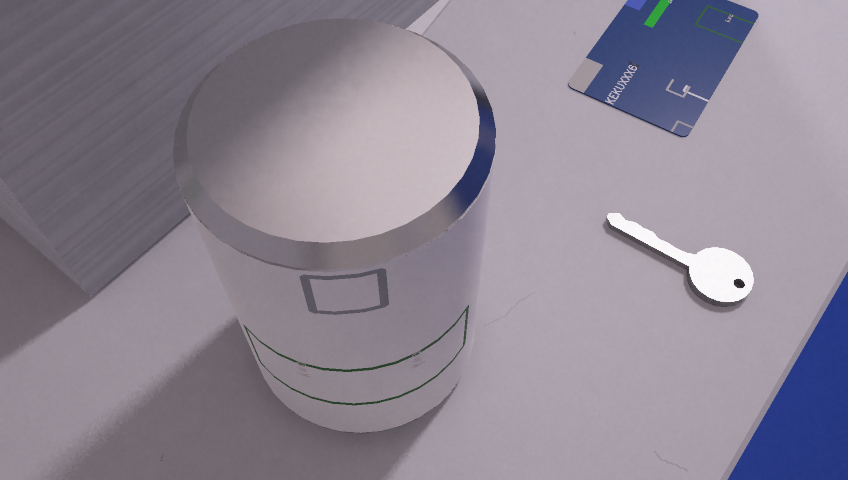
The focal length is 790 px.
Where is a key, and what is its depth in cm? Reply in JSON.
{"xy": [701, 267], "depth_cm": 28.1}
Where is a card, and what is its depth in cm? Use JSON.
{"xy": [664, 59], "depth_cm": 34.0}
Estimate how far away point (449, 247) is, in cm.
17.6
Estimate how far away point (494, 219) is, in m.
0.297
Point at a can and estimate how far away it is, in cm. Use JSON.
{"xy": [345, 213], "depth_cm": 16.5}
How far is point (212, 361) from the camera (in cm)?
26.6
